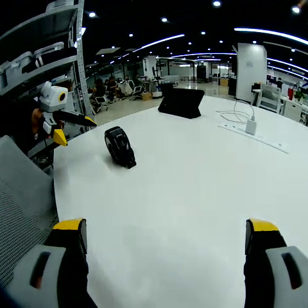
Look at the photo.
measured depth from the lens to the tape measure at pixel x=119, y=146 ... 31.2 cm.
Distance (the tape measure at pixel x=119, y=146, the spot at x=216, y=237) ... 26.9 cm.
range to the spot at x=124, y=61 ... 540.2 cm.
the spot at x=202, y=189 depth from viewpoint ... 24.1 cm.
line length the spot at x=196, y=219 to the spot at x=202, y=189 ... 6.8 cm.
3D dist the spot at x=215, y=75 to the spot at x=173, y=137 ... 653.1 cm.
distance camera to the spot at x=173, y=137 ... 43.1 cm.
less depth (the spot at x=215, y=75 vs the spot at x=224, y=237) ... The spot at x=224, y=237.
